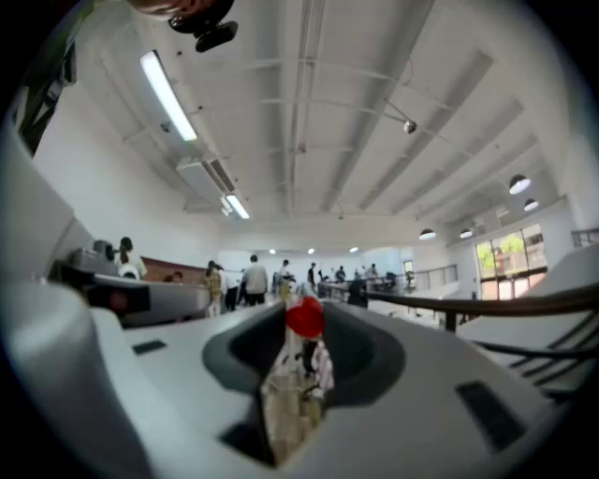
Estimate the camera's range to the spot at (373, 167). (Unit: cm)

The spot at (373, 167) sits about 341.8 cm away.

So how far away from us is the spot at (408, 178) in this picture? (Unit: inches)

Approximately 140.4 in.

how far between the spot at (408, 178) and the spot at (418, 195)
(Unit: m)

They're about 1.091 m apart.

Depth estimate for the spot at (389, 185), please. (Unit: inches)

Roughly 148.6 in from the viewpoint.

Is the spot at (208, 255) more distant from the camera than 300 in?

No.

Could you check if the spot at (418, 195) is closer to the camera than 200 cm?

No.

